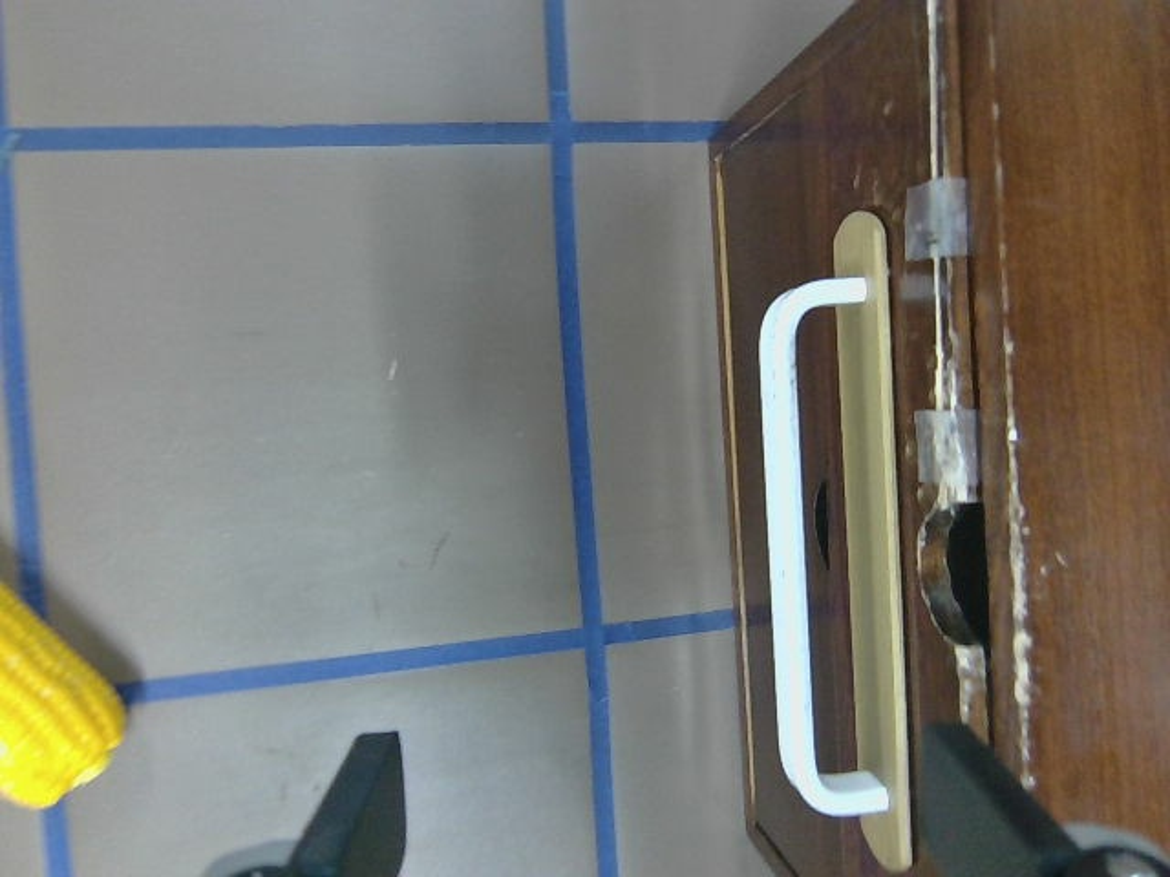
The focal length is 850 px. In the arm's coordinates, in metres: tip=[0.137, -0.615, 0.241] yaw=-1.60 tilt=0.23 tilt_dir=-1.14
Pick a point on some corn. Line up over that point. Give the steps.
Corn: at (63, 717)
Where the gripper would land: (513, 560)
Error right in the picture: about -0.182 m
Error up in the picture: about -0.048 m
Picture right, in the arm's axes = (cos(yaw), sin(yaw)) = (cos(-1.60), sin(-1.60)) = (-0.029, -1.000)
Picture up, in the arm's axes = (-sin(yaw), cos(yaw)) = (1.000, -0.029)
Move = error right * picture right + error up * picture up = -0.182 * (-0.029, -1.000) + (-0.048) * (1.000, -0.029) = (-0.043, 0.183) m
New position = tip + move = (0.137, -0.615) + (-0.043, 0.183) = (0.094, -0.432) m
Distance to move = sqrt((-0.043)^2 + 0.183^2) = 0.188 m
Lined up before the move (within 0.02 m)? 0.188 >= 0.02, so no
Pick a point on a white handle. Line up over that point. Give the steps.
White handle: at (854, 793)
Where the gripper would land: (513, 560)
Error right in the picture: about 0.084 m
Error up in the picture: about -0.051 m
Picture right, in the arm's axes = (cos(yaw), sin(yaw)) = (cos(-1.60), sin(-1.60)) = (-0.029, -1.000)
Picture up, in the arm's axes = (-sin(yaw), cos(yaw)) = (1.000, -0.029)
Move = error right * picture right + error up * picture up = 0.084 * (-0.029, -1.000) + (-0.051) * (1.000, -0.029) = (-0.053, -0.083) m
New position = tip + move = (0.137, -0.615) + (-0.053, -0.083) = (0.084, -0.698) m
Distance to move = sqrt((-0.053)^2 + (-0.083)^2) = 0.098 m
Lined up before the move (within 0.02 m)? 0.098 >= 0.02, so no
